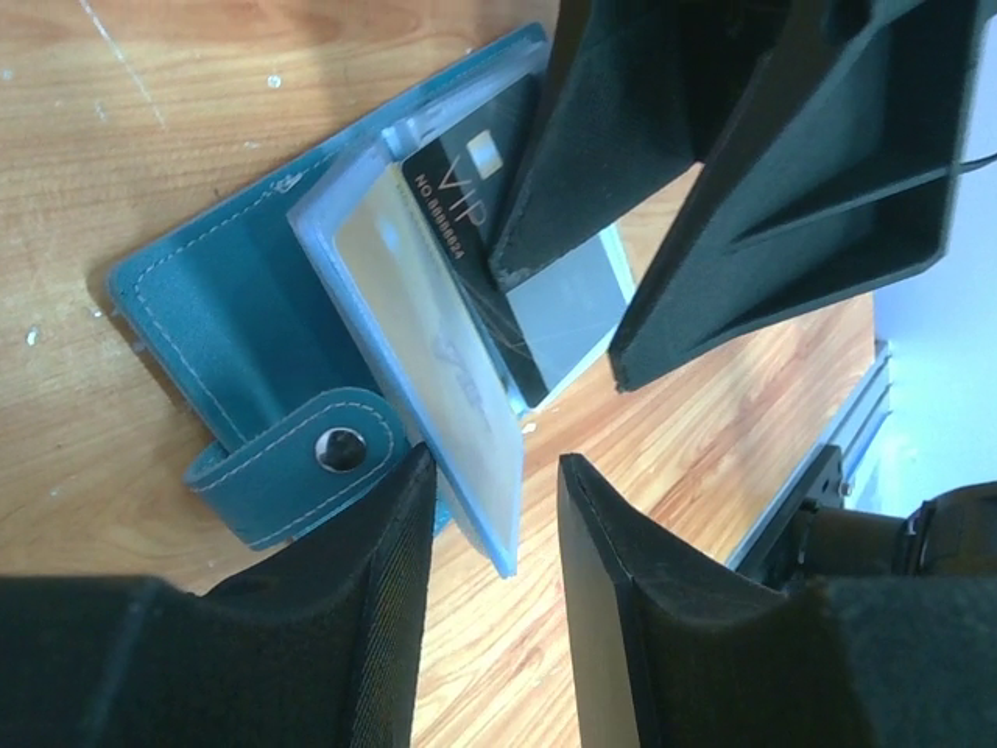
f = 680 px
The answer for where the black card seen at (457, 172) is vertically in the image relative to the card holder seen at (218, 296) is up.
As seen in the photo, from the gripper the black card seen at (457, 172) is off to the left.
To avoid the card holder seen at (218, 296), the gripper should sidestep right.
